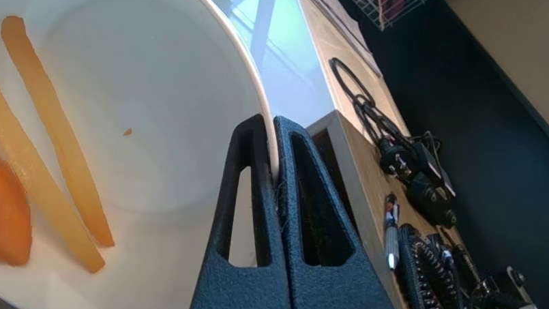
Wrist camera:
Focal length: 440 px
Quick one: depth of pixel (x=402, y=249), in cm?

39.0 cm

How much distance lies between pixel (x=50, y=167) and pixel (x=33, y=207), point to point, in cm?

1.6 cm

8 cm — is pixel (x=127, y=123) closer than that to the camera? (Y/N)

N

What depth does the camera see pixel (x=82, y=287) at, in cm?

15.6 cm

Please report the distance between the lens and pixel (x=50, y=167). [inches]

6.3 in

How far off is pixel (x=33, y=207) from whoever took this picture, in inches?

6.1 in

